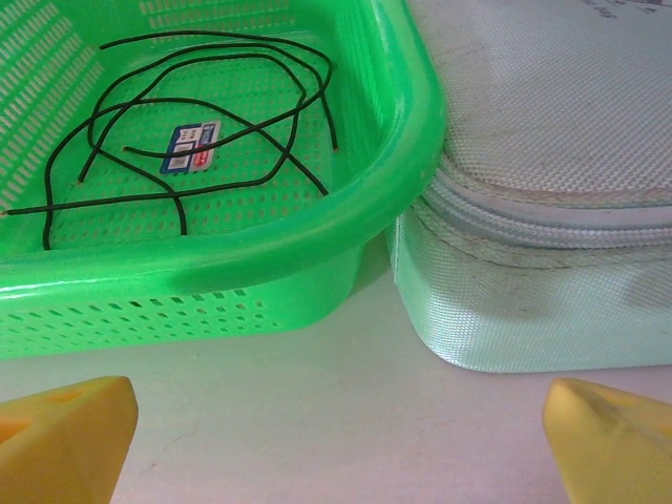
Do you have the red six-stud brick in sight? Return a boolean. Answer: false
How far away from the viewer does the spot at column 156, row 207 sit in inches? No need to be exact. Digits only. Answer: 10
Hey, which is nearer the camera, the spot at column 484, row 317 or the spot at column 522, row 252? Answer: spot at column 522, row 252
